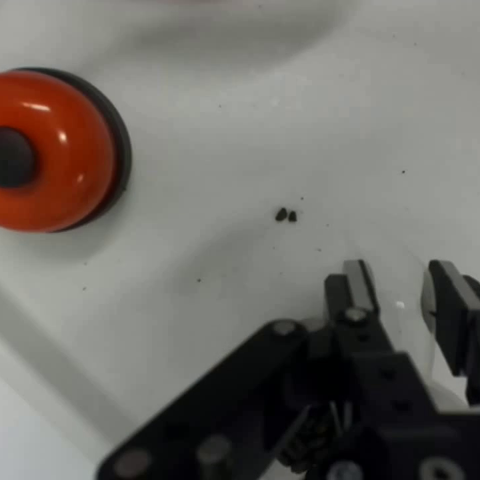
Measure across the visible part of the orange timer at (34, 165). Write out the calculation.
Physical size ~ 6.5 cm
Opposite edges: (34, 68), (34, 231)
Size in pixels = 231 - 68 = 163 px
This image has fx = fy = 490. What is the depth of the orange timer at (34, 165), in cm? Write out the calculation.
Distance = focal length * physical size / size in pixels = 490 * 6.5 / 163 = 19.5 cm
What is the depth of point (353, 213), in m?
0.25
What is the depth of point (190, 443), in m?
0.09
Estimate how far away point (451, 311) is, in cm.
14.7
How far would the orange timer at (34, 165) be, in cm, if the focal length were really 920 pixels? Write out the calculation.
Distance = focal length * physical size / size in pixels = 920 * 6.5 / 163 = 36.7 cm
